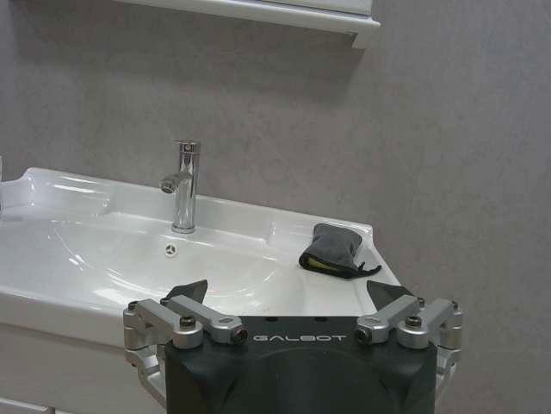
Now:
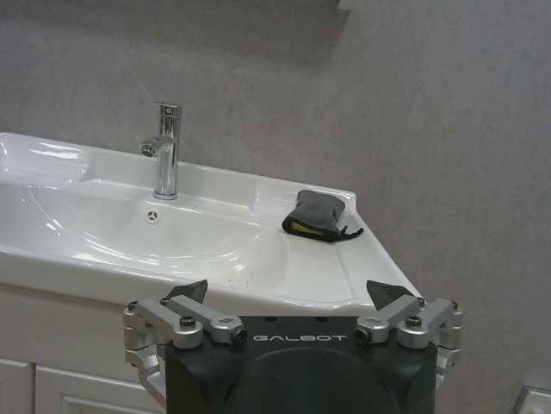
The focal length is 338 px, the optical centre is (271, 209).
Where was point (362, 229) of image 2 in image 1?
[380, 266]
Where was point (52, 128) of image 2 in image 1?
[77, 163]
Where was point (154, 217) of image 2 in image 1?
[172, 251]
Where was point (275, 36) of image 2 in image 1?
[291, 74]
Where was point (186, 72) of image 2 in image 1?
[205, 109]
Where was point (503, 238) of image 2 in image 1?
[527, 272]
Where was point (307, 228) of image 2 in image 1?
[324, 264]
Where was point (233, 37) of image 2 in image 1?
[250, 76]
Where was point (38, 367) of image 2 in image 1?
[57, 412]
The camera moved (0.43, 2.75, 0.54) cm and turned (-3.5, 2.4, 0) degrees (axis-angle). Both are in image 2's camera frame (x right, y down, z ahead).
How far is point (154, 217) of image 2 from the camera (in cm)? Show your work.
Same point in image 1: (172, 251)
Lens distortion: small
Without the rotation = (172, 251) rotated by (3.5, -2.4, 0) degrees = (157, 231)
Parallax in y = 231 - 217 = 14 px
Pixels from centre = 231 - 209 = 22 px
Depth = (focal length × move down - pixels from centre × move ahead) / parallax = (338 × 2.75 - 22 × 0.54) / 14 = (929.5 - 11.88) / 14 = 917.62 / 14 = 65.5 cm
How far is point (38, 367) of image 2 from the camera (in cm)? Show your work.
Same point in image 1: (57, 412)
Lens distortion: small
Without the rotation = (57, 412) rotated by (3.5, -2.4, 0) degrees = (44, 390)
Parallax in y = 390 - 367 = 23 px
Pixels from centre = 390 - 209 = 181 px
Depth = (focal length × move down - pixels from centre × move ahead) / parallax = (338 × 2.75 - 181 × 0.54) / 23 = (929.5 - 97.74) / 23 = 831.76 / 23 = 36.2 cm
